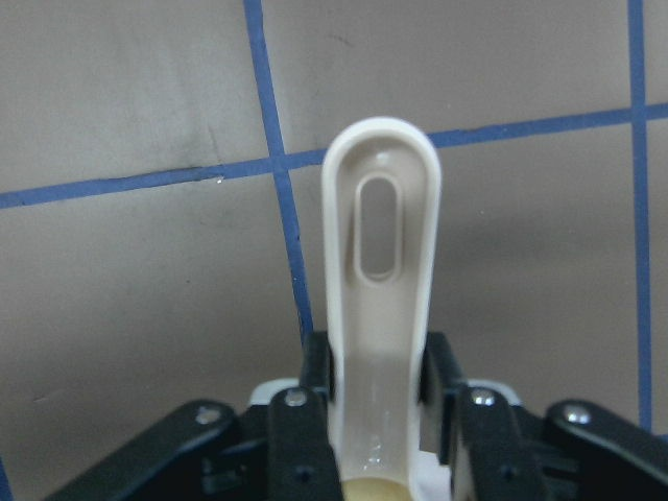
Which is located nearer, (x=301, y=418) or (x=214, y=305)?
(x=301, y=418)

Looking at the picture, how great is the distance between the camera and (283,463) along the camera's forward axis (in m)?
0.084

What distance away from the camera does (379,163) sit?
140 mm

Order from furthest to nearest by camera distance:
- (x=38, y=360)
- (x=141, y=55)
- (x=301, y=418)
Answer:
1. (x=38, y=360)
2. (x=141, y=55)
3. (x=301, y=418)

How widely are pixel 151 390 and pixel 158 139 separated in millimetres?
171

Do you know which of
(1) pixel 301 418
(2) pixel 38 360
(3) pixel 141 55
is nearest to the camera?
(1) pixel 301 418

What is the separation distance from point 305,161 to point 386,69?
78 mm

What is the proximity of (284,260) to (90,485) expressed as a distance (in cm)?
24.7

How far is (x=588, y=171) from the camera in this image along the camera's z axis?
322 mm

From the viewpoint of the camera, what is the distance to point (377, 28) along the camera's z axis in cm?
30.6

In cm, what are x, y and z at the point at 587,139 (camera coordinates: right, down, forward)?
(16.5, -7.3, 32.0)

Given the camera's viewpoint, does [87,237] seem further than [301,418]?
Yes

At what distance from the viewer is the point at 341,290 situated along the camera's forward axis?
14.5 cm

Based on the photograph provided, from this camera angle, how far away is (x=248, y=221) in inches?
12.64

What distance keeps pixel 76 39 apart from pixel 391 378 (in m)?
0.292

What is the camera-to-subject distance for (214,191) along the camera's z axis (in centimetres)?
31.8

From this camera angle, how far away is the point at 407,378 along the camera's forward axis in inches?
6.04

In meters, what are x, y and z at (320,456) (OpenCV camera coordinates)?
(-0.003, 0.037, 0.086)

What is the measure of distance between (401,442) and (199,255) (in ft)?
0.678

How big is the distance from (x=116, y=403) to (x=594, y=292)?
13.42 inches

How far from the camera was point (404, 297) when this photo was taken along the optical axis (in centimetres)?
14.9

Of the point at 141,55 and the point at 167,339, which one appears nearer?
the point at 141,55

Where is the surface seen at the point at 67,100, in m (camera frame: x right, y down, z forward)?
(-0.173, -0.095, 0.308)
